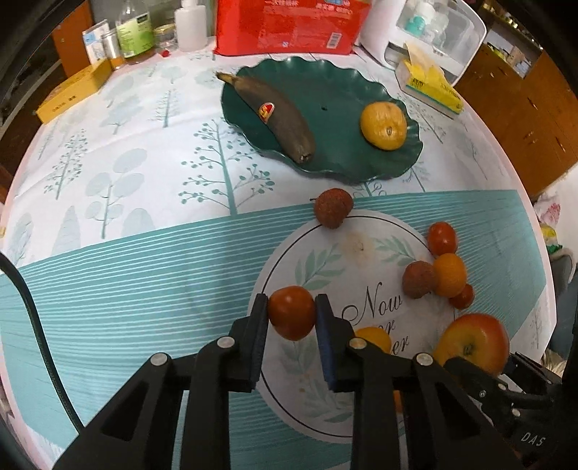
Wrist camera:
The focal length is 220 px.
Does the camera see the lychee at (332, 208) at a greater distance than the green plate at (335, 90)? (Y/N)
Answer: N
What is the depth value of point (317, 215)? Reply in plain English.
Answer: Estimated at 17.2 cm.
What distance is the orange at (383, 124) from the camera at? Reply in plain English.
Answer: 18.6 cm or so.
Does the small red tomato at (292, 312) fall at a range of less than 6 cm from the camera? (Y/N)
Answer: N
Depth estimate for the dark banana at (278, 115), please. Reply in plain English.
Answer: Looks like 17.7 cm.
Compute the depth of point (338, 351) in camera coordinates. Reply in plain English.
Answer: Looks like 7.4 cm.
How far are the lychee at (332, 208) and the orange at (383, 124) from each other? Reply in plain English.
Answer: Looks like 11.6 cm.
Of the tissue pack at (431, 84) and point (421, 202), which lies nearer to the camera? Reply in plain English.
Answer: point (421, 202)
